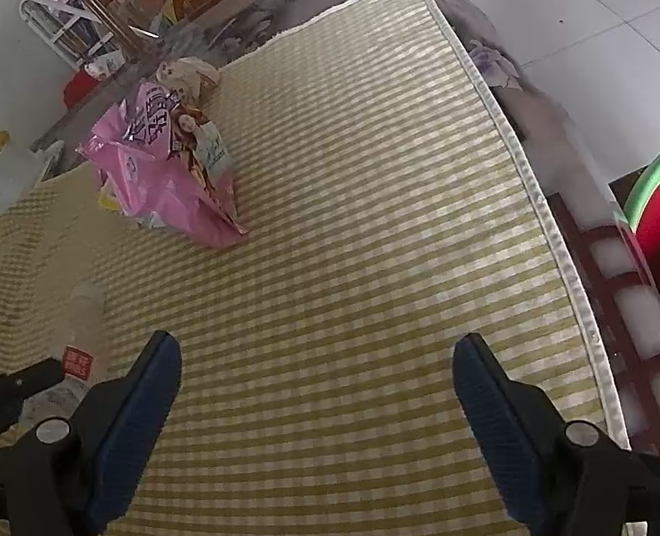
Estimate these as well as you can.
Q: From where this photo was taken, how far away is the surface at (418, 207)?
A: It's roughly 263 millimeters from the lens.
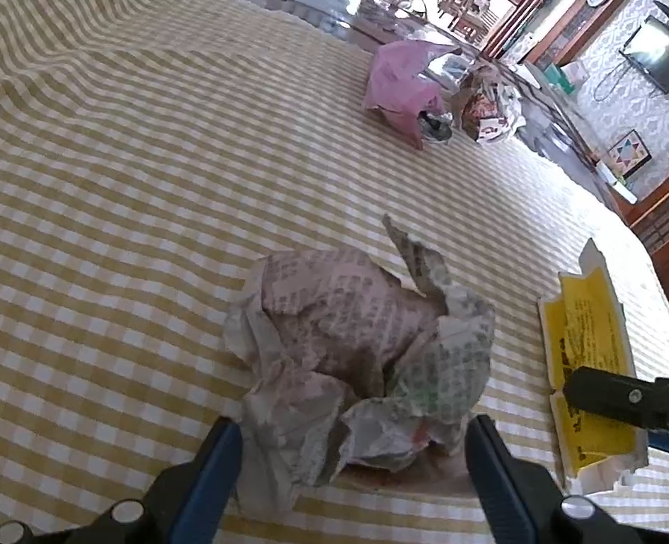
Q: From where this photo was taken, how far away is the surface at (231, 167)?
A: It's roughly 193 millimeters from the lens.
